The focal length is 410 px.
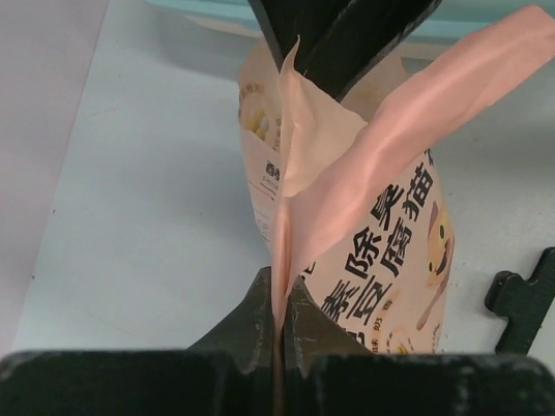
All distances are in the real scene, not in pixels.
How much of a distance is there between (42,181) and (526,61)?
1.855ft

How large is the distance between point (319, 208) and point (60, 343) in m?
0.521

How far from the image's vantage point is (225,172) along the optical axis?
450 millimetres

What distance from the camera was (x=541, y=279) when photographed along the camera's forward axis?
31.7cm

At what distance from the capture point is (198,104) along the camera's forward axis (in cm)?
47.7

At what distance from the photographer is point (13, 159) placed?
48.6cm

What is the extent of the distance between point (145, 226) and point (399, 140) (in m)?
0.430

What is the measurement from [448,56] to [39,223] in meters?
0.568

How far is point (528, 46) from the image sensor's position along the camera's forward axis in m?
0.088

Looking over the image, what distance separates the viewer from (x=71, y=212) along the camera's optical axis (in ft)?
1.730

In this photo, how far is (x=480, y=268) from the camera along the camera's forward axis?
1.119 feet

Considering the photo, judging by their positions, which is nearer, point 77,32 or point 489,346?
point 489,346

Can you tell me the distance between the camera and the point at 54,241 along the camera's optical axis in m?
0.532

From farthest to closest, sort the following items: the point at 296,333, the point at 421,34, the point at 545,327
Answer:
the point at 545,327 → the point at 421,34 → the point at 296,333

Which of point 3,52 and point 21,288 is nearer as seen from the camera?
point 3,52

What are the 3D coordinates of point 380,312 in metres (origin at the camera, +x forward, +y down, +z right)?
(0.208, 0.054, 0.054)

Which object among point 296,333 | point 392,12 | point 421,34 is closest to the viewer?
point 296,333

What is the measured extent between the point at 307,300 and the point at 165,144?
0.415 metres

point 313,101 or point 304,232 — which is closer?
point 304,232

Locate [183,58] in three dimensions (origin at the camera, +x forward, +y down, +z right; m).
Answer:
(0.495, -0.180, -0.113)

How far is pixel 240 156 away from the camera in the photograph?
0.446 meters

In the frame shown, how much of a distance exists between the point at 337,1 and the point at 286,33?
0.067 feet

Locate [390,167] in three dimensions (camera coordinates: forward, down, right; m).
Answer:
(0.098, -0.010, 0.027)
